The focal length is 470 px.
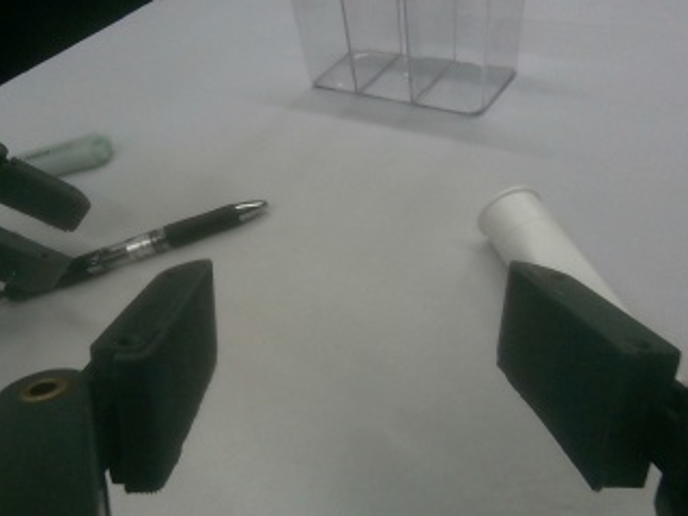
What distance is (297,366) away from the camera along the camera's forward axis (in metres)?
0.183

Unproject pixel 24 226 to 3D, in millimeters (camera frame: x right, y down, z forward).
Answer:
(-198, -19, 277)

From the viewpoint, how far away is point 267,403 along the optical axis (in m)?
0.174

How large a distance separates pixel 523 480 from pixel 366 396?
0.056 meters

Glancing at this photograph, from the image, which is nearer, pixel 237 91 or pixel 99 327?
pixel 99 327

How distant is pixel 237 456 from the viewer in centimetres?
16.2

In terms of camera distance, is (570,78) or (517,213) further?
(570,78)

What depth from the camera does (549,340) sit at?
8.5 cm

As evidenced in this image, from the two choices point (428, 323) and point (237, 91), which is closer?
point (428, 323)

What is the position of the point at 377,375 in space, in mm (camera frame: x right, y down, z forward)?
(12, 44, 176)

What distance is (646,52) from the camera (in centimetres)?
29.3

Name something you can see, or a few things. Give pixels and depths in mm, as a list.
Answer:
- white capped tube (536,231): 179 mm
- pen (173,231): 236 mm

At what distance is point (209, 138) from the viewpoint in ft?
1.017

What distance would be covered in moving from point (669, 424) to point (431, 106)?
9.80 inches

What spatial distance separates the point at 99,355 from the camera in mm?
65

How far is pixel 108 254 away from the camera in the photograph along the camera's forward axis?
234mm

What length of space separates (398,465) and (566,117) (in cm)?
20.9

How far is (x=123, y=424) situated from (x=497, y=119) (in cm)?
26.0
